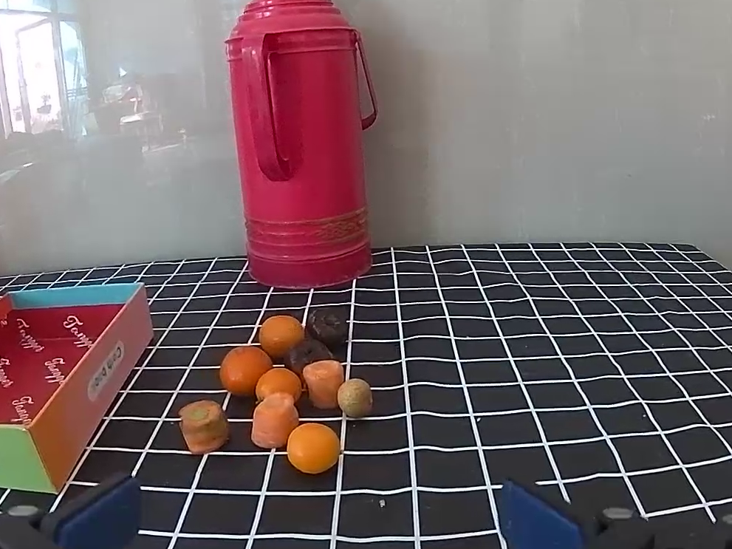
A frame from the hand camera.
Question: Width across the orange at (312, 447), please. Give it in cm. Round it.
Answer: I'd put it at 3 cm.

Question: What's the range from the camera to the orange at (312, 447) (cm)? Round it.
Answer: Depth: 33 cm.

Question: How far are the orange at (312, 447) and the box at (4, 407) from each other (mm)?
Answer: Somewhere around 280 mm.

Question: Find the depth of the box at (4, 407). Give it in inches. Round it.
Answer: The depth is 16 in.

